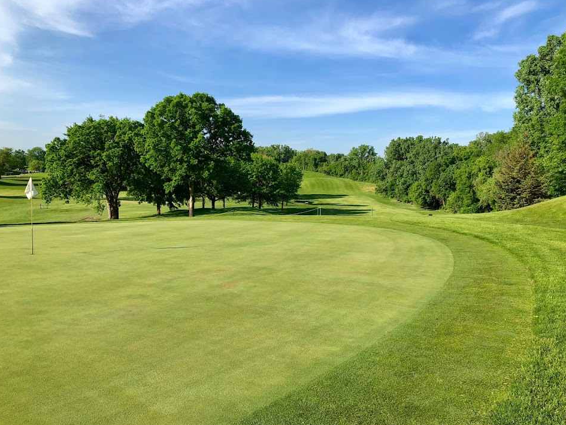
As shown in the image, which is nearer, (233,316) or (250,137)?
(233,316)

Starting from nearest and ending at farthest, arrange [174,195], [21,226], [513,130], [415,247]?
[415,247], [21,226], [174,195], [513,130]

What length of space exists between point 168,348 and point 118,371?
80cm

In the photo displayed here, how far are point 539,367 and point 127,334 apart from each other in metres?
5.93

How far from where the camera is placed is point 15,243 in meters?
15.7

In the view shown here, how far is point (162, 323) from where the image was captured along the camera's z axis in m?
6.32

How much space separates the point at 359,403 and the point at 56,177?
47027 millimetres

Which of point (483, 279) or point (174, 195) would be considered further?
point (174, 195)

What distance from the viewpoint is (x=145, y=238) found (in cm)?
1702

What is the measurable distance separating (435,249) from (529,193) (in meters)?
45.1

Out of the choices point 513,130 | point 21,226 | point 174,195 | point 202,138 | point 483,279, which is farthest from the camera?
point 513,130

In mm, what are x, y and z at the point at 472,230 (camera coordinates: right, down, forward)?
(9322, 887, 17793)

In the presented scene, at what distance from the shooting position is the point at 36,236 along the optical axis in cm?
1797

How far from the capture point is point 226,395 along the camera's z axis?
13.4 feet

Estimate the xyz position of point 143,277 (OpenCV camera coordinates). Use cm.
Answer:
(-358, 168, 947)

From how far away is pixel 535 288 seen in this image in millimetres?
8389

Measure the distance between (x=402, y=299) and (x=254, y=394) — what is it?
14.7 feet

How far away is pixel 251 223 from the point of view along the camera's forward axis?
23988mm

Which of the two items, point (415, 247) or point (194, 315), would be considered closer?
point (194, 315)

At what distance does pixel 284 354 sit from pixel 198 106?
36.5 m

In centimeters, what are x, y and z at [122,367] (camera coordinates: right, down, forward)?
(-205, 199, 473)

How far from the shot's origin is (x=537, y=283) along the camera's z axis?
344 inches

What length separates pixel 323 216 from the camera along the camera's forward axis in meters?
27.9
